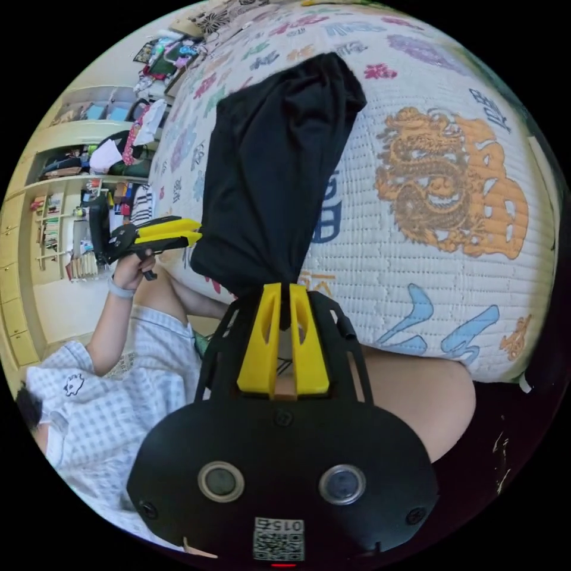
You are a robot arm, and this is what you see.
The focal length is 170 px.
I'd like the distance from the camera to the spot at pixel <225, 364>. It's roughly 6.5 centimeters from the lens.
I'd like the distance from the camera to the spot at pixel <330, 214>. It's roughly 15.1 centimeters from the lens.
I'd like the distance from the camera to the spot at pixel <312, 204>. It's roughly 15.0 centimeters from the lens.
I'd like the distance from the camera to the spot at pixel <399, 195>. It's roughly 11.0 centimeters from the lens.
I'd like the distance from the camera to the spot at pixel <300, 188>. It's roughly 14.9 centimeters from the lens.
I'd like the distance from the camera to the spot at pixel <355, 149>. It's roughly 12.1 centimeters from the lens.
